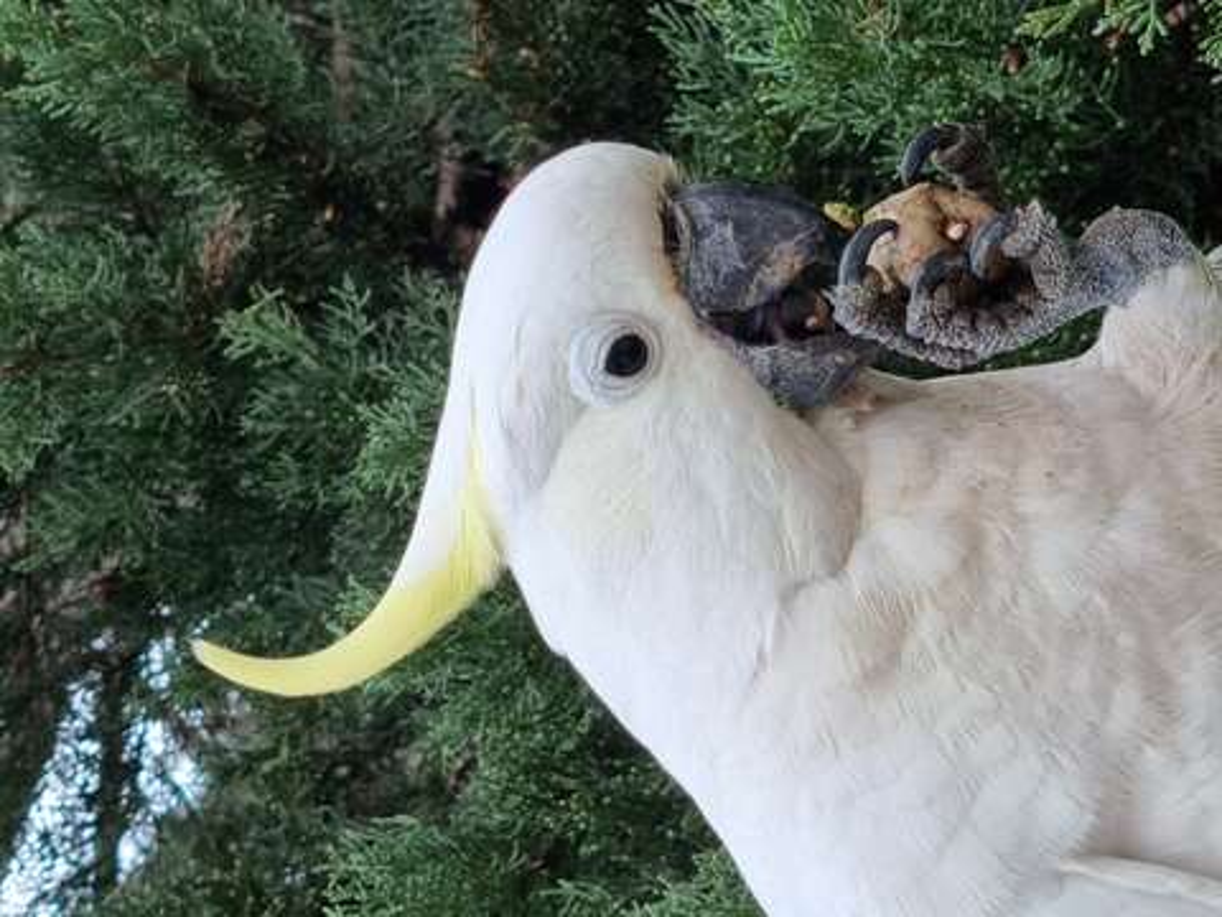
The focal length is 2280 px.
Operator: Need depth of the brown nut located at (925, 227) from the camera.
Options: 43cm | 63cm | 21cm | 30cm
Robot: 43cm
